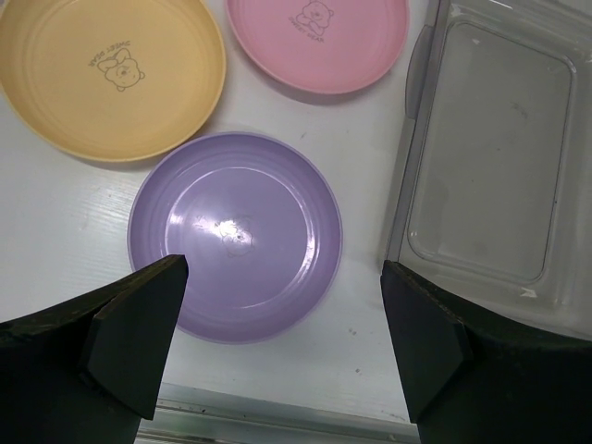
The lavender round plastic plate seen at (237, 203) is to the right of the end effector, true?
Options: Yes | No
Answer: No
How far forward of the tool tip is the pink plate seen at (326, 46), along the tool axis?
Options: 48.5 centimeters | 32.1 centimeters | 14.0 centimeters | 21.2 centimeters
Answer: 32.1 centimeters
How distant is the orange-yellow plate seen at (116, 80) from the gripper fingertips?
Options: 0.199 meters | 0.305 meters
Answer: 0.305 meters
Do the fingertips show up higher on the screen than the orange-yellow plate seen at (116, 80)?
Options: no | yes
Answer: no
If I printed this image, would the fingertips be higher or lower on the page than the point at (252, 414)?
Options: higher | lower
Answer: higher
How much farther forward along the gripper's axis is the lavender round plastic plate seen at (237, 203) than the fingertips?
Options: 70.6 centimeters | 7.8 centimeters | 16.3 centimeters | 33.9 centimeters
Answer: 16.3 centimeters
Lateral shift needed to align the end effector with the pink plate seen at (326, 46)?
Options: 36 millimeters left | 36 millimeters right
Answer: 36 millimeters right
